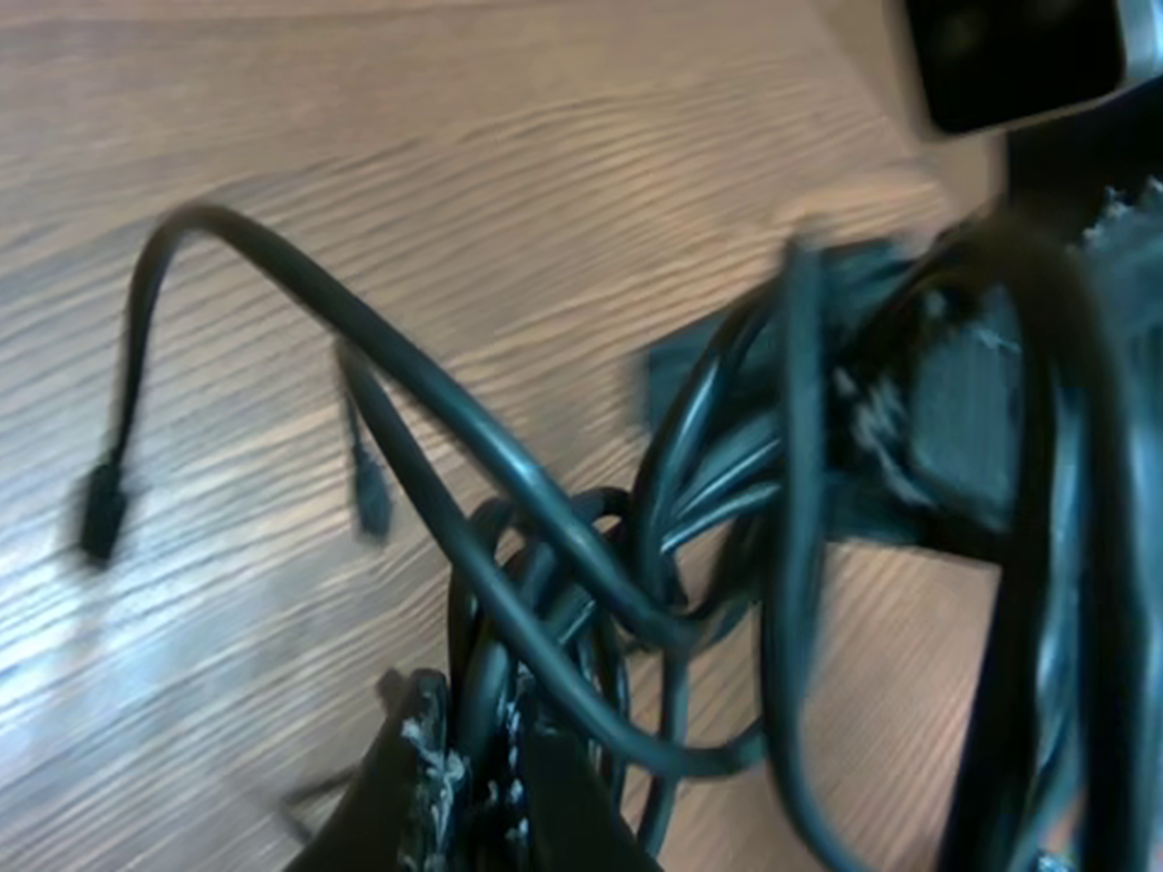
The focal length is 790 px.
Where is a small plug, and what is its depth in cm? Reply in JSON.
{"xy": [102, 509], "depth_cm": 29.6}
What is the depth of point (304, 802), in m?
0.291
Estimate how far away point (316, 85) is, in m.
0.418
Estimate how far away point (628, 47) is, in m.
0.562
